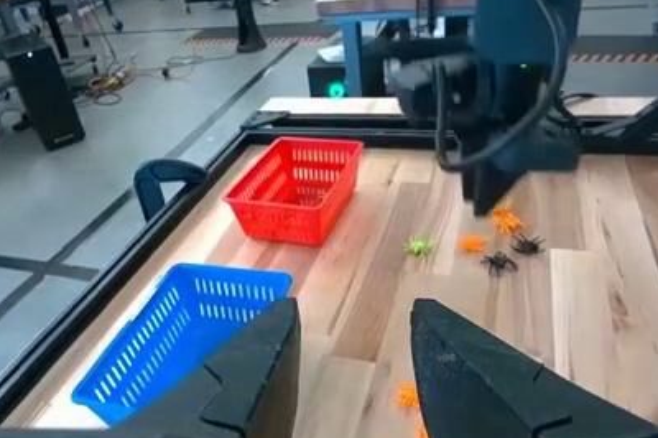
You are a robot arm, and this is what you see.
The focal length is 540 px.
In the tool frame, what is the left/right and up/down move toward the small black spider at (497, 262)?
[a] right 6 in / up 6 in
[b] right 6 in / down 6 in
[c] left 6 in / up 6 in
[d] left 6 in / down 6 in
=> b
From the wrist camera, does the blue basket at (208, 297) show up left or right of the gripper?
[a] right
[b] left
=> b
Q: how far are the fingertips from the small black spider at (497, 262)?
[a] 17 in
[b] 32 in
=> a
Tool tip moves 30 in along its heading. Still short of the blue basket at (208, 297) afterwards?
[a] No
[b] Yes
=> a
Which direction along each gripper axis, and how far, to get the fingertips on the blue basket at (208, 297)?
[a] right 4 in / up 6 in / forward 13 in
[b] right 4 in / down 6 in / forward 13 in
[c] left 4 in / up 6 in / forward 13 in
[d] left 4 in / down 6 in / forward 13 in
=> d
